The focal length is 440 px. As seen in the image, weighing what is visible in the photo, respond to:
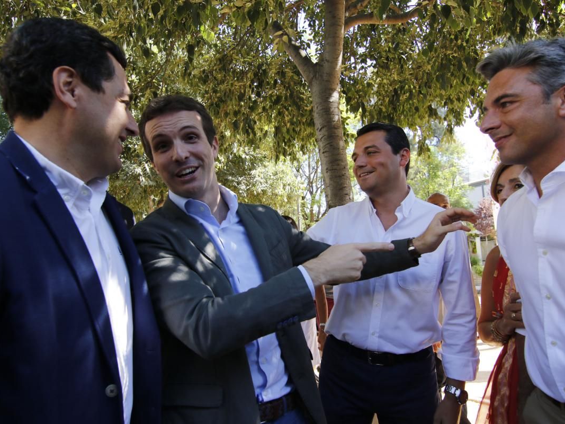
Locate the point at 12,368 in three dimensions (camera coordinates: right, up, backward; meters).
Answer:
(-0.70, -0.41, -1.15)

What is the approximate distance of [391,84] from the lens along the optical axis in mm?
6511

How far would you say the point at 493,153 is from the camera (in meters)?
6.17

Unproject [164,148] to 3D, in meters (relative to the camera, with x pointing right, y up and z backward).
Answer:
(-0.57, 0.31, -2.14)

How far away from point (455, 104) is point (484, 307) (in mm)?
4886

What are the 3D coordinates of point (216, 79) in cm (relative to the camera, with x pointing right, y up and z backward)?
(-97, 196, -652)

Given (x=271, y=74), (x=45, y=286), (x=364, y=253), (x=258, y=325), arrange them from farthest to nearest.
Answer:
(x=271, y=74)
(x=364, y=253)
(x=258, y=325)
(x=45, y=286)

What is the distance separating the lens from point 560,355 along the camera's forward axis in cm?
179

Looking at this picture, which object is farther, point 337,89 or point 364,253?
point 337,89

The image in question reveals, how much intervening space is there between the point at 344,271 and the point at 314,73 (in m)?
3.22

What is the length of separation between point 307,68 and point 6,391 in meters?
4.11

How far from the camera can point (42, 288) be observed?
3.95 ft

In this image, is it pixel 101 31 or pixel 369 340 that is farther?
pixel 101 31

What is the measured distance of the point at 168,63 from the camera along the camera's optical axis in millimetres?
6396

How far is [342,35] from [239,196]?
40.6 feet

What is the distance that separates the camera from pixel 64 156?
148cm

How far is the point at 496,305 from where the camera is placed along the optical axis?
2.72 meters

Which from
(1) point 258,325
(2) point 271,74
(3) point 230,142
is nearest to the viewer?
(1) point 258,325

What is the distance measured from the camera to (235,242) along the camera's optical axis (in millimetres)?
2123

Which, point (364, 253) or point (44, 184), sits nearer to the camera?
point (44, 184)

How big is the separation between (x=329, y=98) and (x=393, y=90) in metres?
2.42

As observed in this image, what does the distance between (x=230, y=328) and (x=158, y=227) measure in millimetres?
623

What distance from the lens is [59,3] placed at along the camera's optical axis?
198 inches
